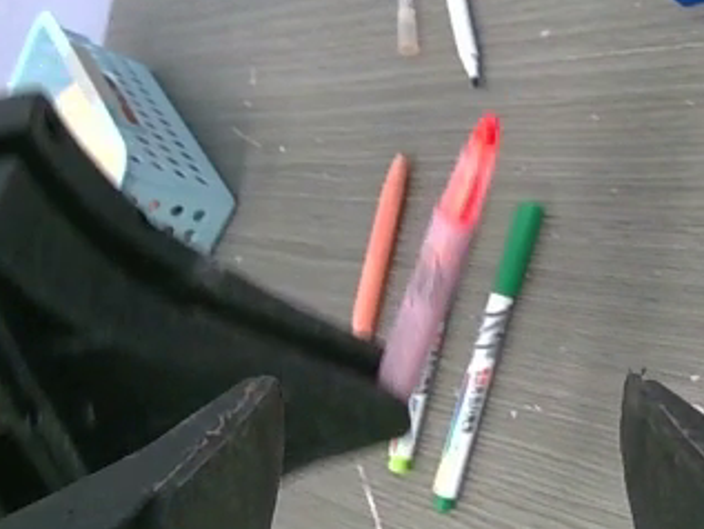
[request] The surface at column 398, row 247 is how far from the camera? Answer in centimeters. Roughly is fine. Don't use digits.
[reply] Forty-four centimetres
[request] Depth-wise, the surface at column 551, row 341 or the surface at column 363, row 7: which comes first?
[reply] The surface at column 551, row 341
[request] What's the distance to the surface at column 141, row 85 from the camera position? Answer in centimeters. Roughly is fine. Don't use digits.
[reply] Sixty-four centimetres
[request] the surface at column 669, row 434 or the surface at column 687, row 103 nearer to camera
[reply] The surface at column 669, row 434
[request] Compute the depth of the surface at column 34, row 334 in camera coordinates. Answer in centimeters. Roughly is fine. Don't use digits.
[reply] Nineteen centimetres
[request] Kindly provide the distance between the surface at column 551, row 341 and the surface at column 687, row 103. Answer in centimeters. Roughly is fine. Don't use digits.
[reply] Eleven centimetres
